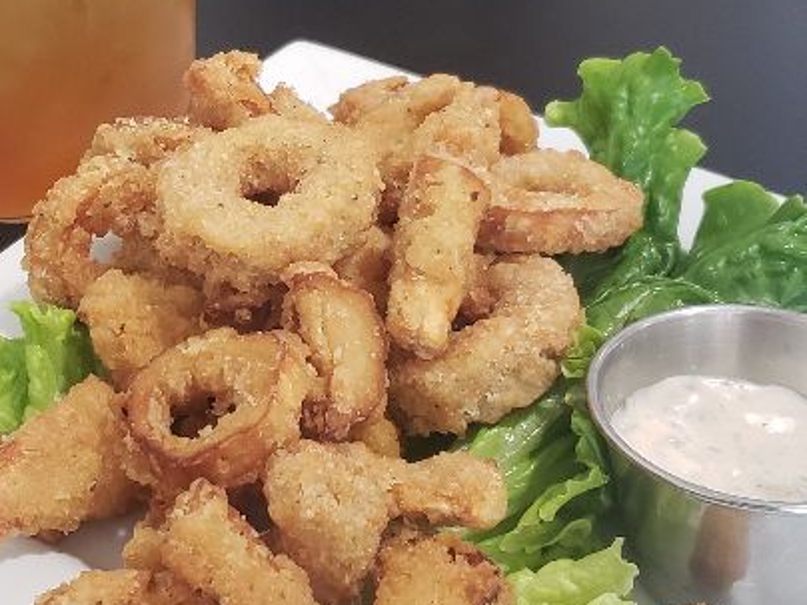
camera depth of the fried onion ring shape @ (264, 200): 523 mm
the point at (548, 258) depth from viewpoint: 521 mm
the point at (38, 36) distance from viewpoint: 547 mm
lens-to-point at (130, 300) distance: 501 mm
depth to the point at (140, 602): 448 mm
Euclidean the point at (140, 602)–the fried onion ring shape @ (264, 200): 107 mm
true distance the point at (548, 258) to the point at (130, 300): 88 mm
